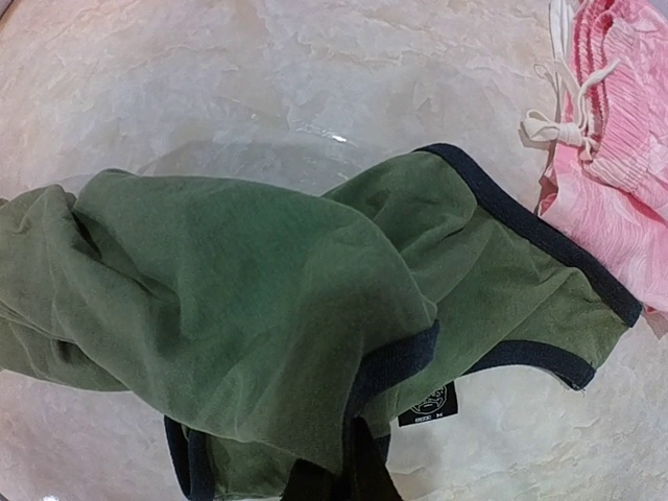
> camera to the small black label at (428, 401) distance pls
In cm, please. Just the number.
20.3
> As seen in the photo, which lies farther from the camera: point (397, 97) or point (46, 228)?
point (397, 97)
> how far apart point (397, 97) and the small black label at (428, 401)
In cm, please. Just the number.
20.1
